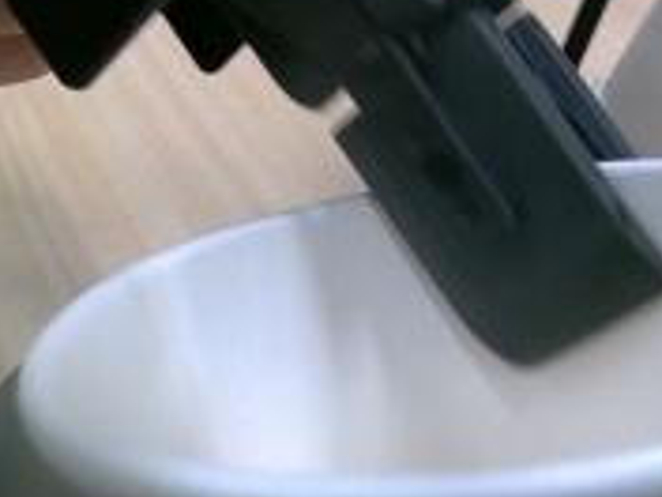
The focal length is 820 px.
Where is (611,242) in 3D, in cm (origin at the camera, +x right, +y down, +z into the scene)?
(3.3, -0.1, 9.3)

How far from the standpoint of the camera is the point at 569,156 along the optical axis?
100 mm

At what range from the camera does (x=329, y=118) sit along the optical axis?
0.29 m

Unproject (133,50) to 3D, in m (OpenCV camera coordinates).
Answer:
(-0.068, -0.068, 0.292)

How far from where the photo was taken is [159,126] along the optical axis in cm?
26.5

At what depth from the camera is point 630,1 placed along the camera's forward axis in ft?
1.41

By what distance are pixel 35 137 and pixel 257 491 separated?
0.22m

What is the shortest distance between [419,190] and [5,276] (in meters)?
0.14

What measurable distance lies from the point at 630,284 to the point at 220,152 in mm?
189

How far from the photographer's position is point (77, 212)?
0.23 m

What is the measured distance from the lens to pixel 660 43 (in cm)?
18.5

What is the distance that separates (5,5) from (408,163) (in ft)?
0.28

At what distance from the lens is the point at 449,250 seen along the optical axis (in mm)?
108

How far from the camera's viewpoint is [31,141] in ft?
0.81

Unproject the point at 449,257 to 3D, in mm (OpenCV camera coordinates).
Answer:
(16, 1, 108)

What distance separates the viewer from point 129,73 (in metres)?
0.28
